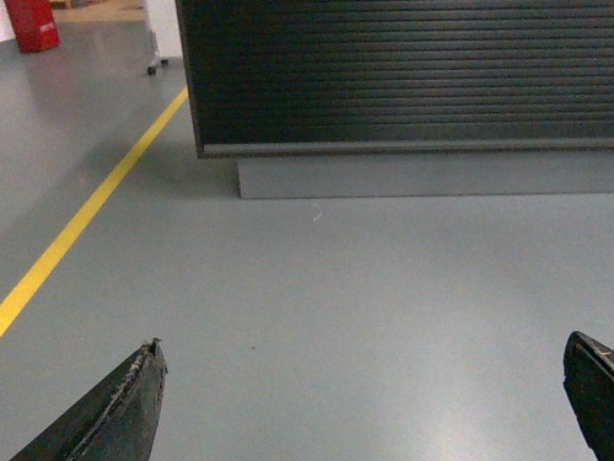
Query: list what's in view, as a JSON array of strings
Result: ["grey floor", "yellow floor line", "large dark ribbed panel with a grey base", "red object in the background", "white object on a caster", "two dark gripper fingers"]
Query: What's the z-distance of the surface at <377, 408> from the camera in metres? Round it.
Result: 0.8 m
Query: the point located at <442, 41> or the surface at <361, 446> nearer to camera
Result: the surface at <361, 446>
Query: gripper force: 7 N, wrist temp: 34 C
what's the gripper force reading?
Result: The gripper force is 7 N.
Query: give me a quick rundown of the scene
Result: The camera looks across a mostly empty, shiny grey floor, with a dark gripper finger at each lower corner. A large dark ribbed structure on a grey base stands across the top, and a yellow line runs along the floor on the left. A red object and something white on a caster are in the background at the upper left.
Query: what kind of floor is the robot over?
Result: It's a smooth, slightly shiny grey floor, probably indoors.
